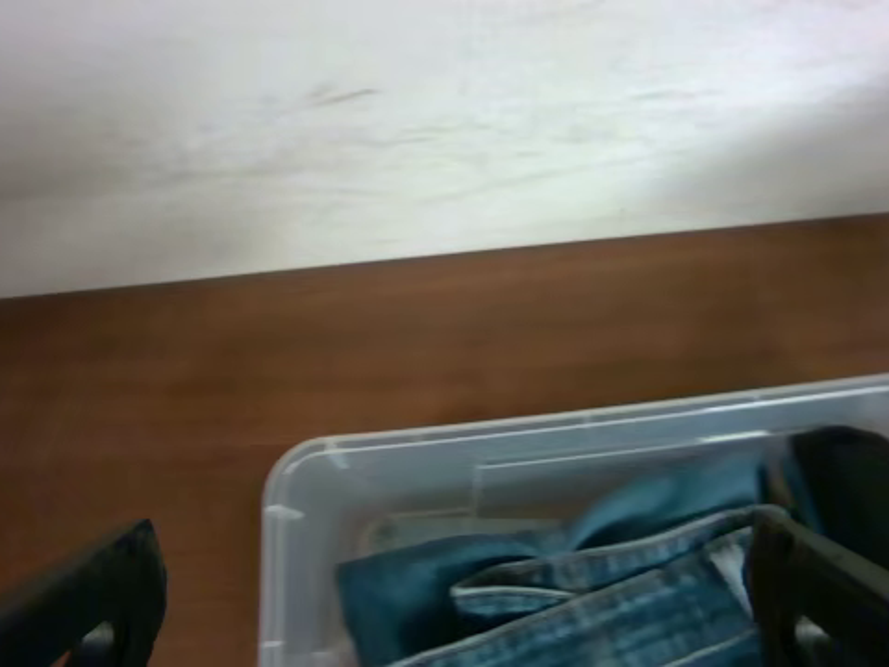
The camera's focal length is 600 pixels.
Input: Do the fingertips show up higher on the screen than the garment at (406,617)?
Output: Yes.
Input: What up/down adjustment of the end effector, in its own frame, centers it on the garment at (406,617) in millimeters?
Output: Should be 171 mm down.
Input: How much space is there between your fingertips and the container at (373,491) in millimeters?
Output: Approximately 247 mm.
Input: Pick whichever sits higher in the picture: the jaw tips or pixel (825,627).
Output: The jaw tips are higher in the picture.
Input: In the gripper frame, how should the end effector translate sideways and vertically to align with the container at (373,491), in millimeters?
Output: The gripper should go 46 mm left and 152 mm down.
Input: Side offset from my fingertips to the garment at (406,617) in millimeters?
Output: Maybe 23 mm left.
